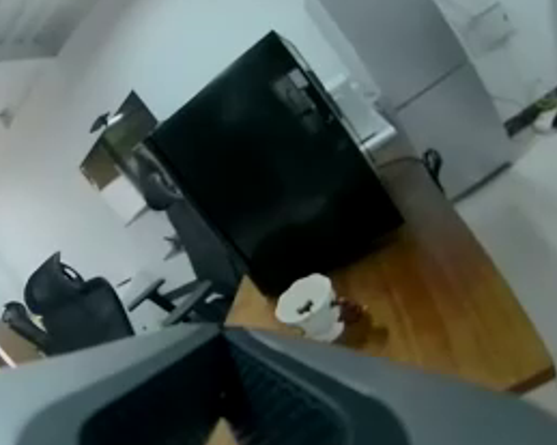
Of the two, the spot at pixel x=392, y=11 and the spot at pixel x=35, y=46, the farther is the spot at pixel x=35, y=46.
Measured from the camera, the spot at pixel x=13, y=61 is six feet away.
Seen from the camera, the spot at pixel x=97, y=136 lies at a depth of eight feet.
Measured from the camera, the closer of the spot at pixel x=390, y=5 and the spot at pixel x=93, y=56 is the spot at pixel x=390, y=5.
